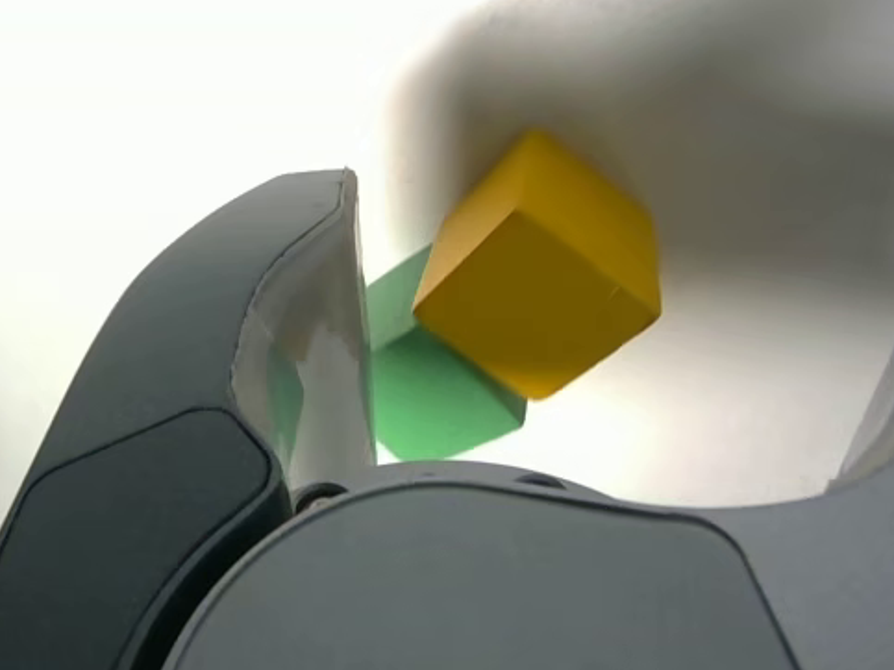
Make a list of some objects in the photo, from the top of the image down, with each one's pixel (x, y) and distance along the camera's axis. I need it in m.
- yellow cube: [546, 267], 0.152 m
- green cube: [430, 402], 0.186 m

